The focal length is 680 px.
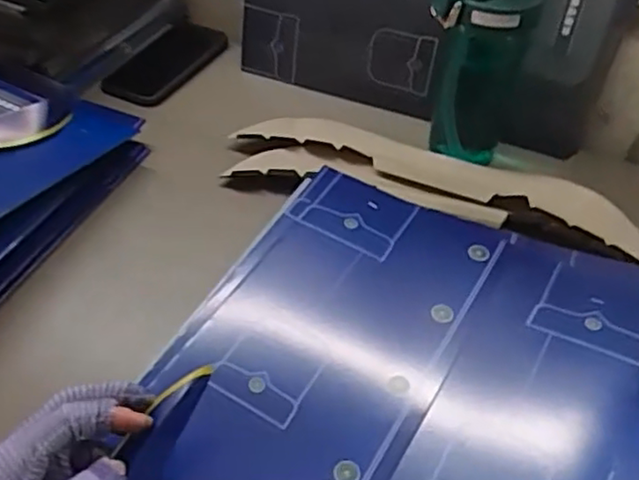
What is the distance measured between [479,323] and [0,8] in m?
0.57

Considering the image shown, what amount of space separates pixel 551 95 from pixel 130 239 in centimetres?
45.2

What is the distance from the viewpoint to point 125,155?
2.224ft

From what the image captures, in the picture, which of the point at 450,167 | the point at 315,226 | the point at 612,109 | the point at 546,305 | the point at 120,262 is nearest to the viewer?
the point at 546,305

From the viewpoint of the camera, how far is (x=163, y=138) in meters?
0.73

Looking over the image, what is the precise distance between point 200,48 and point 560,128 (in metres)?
0.45

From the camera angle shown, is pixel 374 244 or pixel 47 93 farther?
pixel 47 93

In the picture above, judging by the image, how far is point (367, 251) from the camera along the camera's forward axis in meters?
0.54

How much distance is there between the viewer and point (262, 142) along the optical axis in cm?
69.8

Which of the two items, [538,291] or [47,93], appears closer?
[538,291]

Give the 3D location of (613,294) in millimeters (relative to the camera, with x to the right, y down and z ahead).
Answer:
(215, 40, 497)

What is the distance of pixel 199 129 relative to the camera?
0.73 metres

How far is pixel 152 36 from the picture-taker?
860 mm

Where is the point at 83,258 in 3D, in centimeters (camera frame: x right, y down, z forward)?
(-21.7, 1.7, 62.3)

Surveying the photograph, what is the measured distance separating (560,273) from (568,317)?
0.137ft

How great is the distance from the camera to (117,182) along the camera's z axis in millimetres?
671

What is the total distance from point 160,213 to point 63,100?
16.6cm

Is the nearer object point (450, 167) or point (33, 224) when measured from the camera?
point (33, 224)

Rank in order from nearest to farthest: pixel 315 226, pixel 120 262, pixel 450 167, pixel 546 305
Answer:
pixel 546 305, pixel 315 226, pixel 120 262, pixel 450 167

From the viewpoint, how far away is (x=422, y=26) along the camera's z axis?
689mm

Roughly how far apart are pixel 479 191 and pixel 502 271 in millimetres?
156

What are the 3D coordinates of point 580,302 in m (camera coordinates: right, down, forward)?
(0.190, 0.045, 0.496)

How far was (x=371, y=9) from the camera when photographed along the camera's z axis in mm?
709
